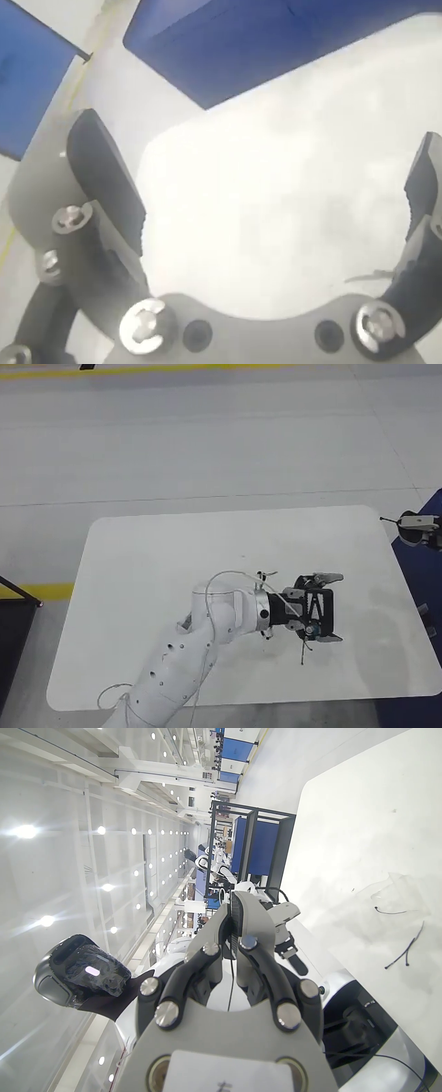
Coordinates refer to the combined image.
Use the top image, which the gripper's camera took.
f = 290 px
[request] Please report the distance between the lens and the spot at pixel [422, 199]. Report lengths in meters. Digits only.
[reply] 0.092
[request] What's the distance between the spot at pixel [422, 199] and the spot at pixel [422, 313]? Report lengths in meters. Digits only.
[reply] 0.041
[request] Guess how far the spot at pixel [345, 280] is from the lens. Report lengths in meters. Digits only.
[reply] 0.326
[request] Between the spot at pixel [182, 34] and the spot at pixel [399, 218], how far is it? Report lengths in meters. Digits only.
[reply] 0.445
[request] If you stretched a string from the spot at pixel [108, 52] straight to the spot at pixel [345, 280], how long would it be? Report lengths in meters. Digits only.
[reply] 3.194
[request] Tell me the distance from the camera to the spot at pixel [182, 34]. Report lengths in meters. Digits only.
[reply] 0.492
